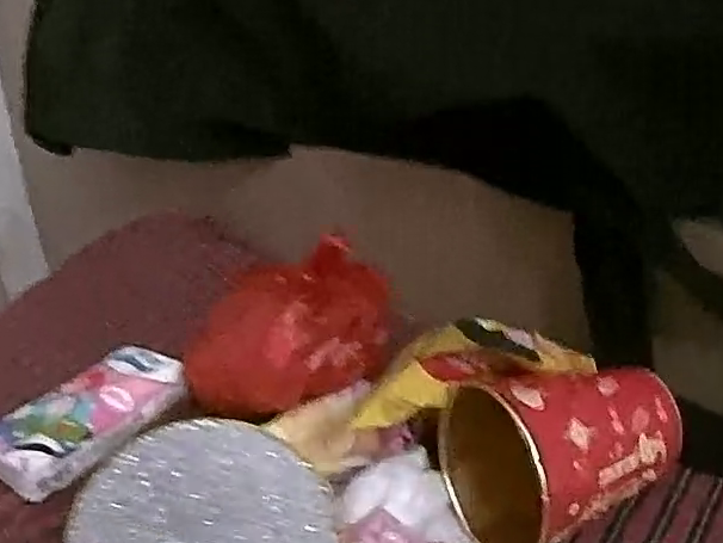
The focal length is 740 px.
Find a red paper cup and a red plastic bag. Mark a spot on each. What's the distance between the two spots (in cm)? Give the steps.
Red paper cup: at (537, 452), depth ~ 24.4 cm
Red plastic bag: at (292, 334), depth ~ 31.8 cm
Gap in the image plane ~ 10.3 cm
Depth gap = 31.8 - 24.4 = 7.4 cm
Distance = sqrt(gap in the image plane**2 + depth gap**2) = sqrt(10.3**2 + 7.4**2) = 12.7 cm
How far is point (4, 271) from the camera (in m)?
0.78
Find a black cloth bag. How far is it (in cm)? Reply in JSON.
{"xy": [624, 16], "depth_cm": 25.1}
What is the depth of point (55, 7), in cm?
48.9
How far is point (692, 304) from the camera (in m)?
0.32
